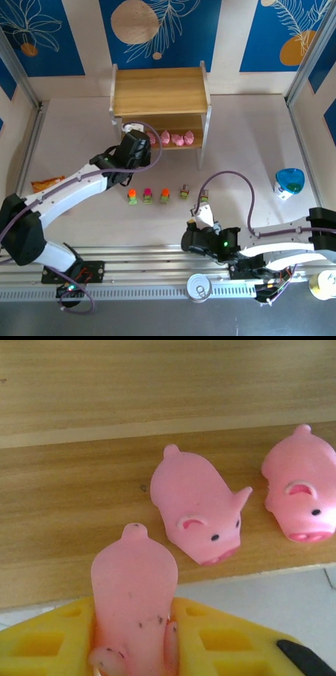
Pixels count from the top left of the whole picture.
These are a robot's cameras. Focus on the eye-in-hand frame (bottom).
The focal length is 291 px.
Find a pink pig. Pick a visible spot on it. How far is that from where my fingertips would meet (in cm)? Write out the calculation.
Where the fingertips would meet: pixel (134, 612), depth ≈ 9.4 cm
Pink pig: pixel (134, 582), depth ≈ 7.6 cm
Ahead = object depth - fingertip depth = 7.6 - 9.4 = -1.8 cm
Right of the fingertips ≈ -0.1 cm
Down from the fingertips ≈ -1.4 cm
Distance = √(ahead² + right² + down²) = √((-1.8)² + (-0.1)² + (-1.4)²) = 2.3 cm
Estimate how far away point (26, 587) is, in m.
0.117
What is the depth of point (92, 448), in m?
0.148
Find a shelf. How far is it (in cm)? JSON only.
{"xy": [42, 513], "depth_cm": 13.1}
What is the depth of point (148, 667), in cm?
6.9
